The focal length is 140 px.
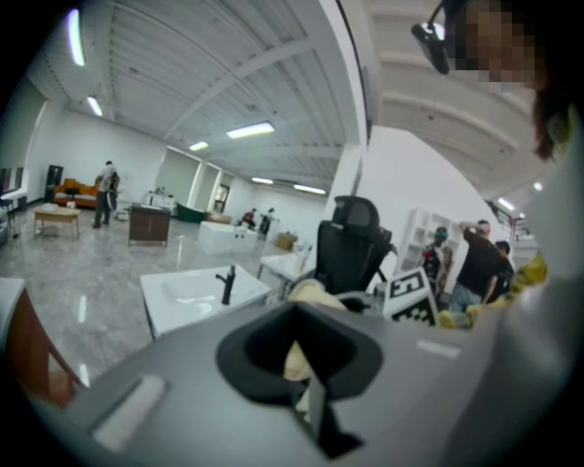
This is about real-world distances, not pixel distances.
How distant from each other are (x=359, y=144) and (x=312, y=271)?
188.5 centimetres

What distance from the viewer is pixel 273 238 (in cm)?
554.0

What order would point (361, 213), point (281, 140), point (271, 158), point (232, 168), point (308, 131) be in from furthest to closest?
1. point (232, 168)
2. point (271, 158)
3. point (281, 140)
4. point (308, 131)
5. point (361, 213)

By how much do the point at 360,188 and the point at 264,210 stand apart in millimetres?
4208

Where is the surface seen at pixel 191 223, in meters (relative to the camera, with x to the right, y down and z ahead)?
(-3.564, -0.335, 4.168)

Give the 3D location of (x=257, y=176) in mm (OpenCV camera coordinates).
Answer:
(-1401, -2263, 5130)

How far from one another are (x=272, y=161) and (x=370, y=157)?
2.81m

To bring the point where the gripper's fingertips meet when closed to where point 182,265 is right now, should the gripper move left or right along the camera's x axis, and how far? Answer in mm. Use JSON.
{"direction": "left", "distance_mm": 1825}

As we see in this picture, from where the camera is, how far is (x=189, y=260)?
6.906 ft

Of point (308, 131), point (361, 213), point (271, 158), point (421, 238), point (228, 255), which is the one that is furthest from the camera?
point (271, 158)

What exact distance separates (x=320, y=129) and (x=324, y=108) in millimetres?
517

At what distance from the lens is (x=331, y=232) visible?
82.6 cm

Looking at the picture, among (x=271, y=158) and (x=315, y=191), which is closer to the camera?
(x=271, y=158)

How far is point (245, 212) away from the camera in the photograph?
5.77 metres

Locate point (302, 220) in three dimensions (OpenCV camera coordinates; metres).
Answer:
(0.349, -0.497, 5.123)

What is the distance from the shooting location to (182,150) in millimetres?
3576

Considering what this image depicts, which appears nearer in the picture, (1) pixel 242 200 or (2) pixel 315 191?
(2) pixel 315 191

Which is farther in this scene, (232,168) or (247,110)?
(232,168)

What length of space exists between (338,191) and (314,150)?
1.33m

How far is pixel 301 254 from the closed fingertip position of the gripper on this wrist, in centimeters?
120.9

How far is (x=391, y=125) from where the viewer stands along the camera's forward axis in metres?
3.71

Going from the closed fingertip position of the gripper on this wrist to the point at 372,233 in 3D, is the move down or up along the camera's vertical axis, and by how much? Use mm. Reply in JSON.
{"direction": "up", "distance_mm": 51}

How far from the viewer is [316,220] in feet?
16.08

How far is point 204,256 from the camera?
8.165 feet

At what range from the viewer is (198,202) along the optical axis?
4594 mm

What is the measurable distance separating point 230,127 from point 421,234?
4305 millimetres

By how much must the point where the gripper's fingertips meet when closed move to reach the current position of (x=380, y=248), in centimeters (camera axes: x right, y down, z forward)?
(35.6, 1.0, 41.1)
